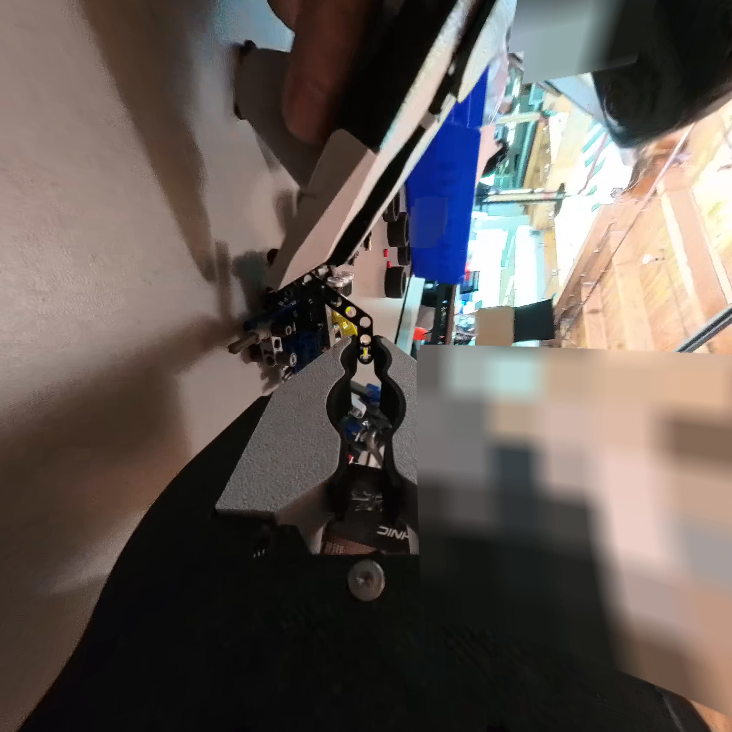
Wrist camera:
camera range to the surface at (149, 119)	101 mm
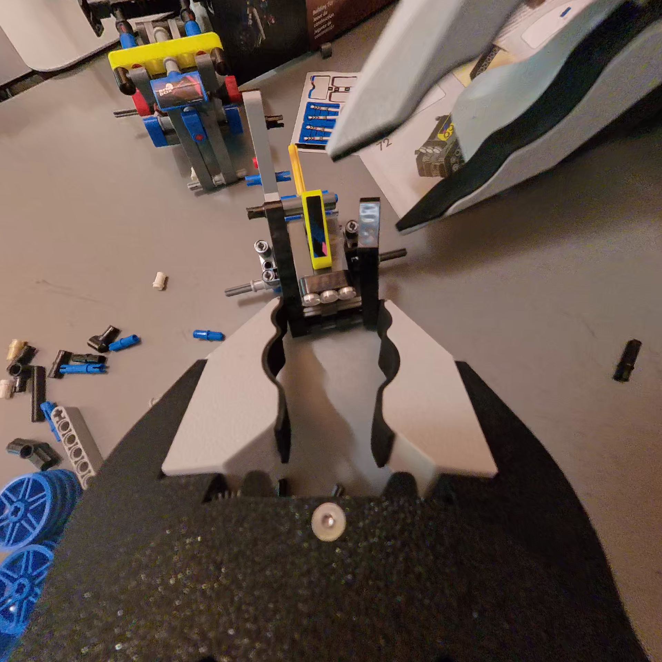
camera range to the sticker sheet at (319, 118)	204 mm
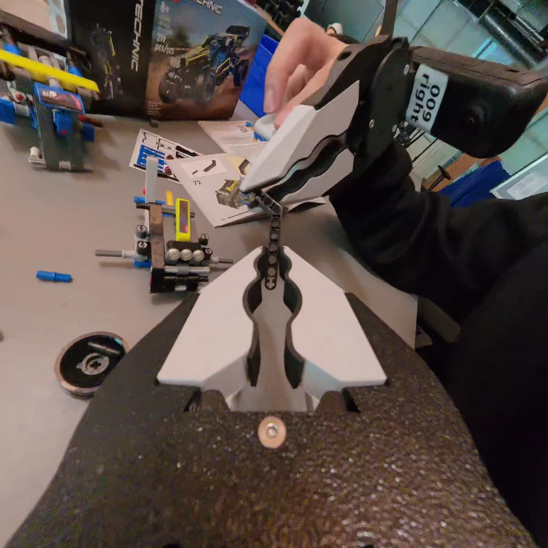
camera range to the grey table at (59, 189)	181 mm
